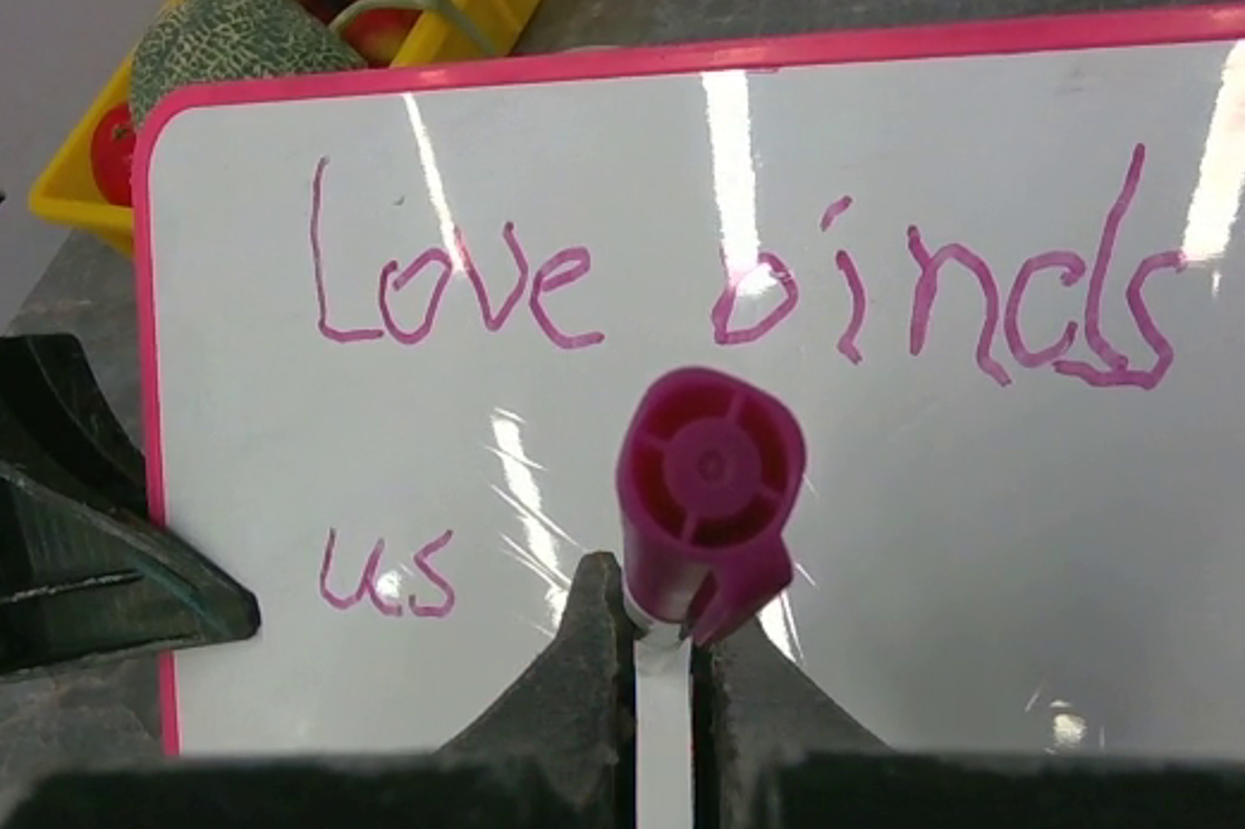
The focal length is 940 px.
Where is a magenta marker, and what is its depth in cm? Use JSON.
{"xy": [710, 467], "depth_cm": 6.4}
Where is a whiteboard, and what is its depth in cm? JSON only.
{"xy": [1086, 290], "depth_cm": 16.4}
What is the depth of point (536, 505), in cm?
22.5
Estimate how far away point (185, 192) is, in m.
0.26
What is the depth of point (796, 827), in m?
0.04
